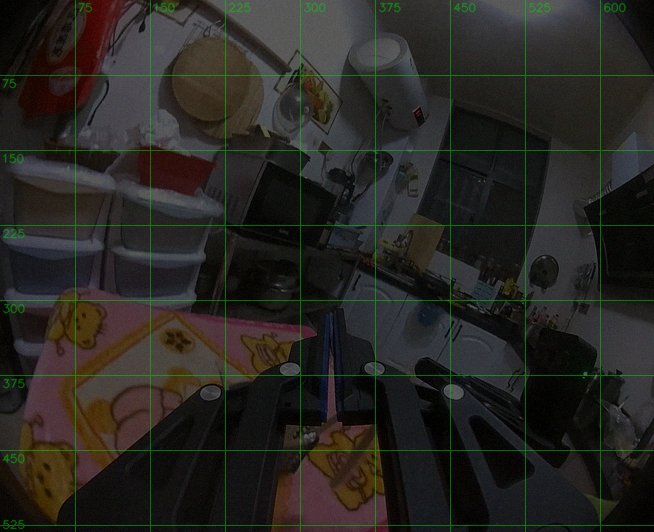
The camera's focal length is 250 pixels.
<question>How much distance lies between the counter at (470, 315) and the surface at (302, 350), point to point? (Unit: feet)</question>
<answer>Approx. 5.7 feet.</answer>
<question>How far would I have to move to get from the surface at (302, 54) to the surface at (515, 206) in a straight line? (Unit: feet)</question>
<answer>Approx. 7.3 feet.</answer>
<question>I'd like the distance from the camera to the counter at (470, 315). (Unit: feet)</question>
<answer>Approx. 4.9 feet.</answer>
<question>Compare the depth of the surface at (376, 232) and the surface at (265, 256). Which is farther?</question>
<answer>The surface at (376, 232).</answer>
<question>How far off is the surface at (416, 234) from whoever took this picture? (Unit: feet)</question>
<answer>Approx. 7.0 feet.</answer>
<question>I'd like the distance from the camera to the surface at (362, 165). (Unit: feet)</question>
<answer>Approx. 6.8 feet.</answer>
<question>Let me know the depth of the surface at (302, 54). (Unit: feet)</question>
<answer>Approx. 3.5 feet.</answer>
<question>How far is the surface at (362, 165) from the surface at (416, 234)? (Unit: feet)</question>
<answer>Approx. 2.5 feet.</answer>
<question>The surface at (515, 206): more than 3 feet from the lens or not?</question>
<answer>Yes.</answer>
